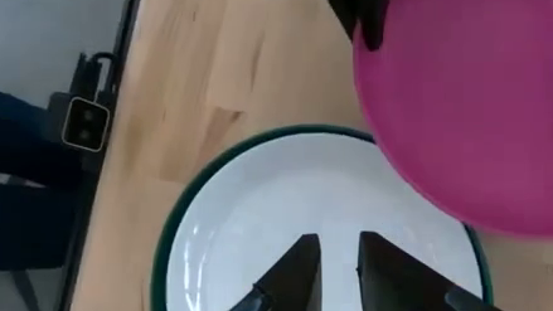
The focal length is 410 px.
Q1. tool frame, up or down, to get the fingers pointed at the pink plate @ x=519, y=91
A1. Up.

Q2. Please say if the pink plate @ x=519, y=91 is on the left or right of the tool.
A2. Right.

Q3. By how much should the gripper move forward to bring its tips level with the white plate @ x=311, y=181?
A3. Roughly 0.217 m.

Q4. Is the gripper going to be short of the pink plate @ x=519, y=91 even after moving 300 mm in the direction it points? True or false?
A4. False.

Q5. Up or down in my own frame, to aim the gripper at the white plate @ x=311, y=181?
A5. Down.

